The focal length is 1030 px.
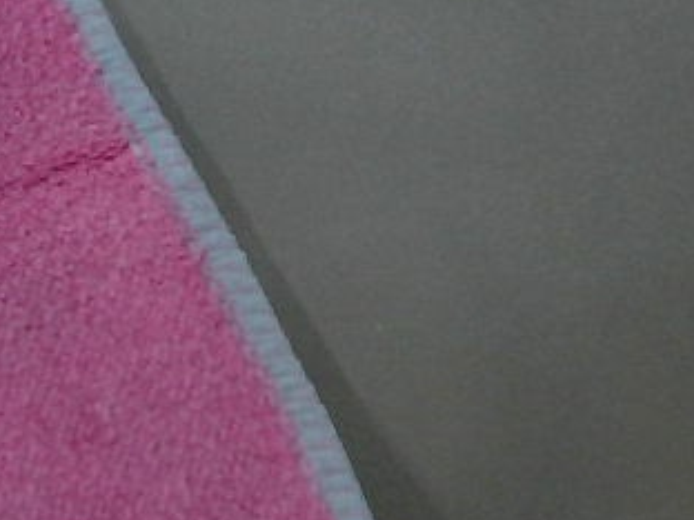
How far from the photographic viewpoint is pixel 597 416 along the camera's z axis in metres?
0.17

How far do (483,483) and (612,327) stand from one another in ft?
0.11

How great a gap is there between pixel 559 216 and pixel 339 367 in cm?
4.5

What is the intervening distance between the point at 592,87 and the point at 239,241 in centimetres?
6.7

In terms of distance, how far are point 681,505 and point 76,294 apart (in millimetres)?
107

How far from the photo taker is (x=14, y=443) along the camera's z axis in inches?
7.10

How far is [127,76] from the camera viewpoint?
0.18m

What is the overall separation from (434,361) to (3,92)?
9.2 cm

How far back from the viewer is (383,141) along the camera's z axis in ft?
0.59

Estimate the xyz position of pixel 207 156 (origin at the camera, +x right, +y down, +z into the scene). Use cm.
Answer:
(-2.5, -1.8, 18.2)

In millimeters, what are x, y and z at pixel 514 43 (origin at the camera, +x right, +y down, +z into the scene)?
(29, -38, 177)

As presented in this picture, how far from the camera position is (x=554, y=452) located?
17.2cm

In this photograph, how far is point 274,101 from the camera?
0.594ft

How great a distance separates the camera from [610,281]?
0.17 m

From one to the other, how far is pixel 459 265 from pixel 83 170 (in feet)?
0.23

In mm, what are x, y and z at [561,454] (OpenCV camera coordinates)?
(35, 32, 172)

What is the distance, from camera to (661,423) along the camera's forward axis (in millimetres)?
171

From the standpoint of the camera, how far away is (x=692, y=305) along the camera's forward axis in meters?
0.17
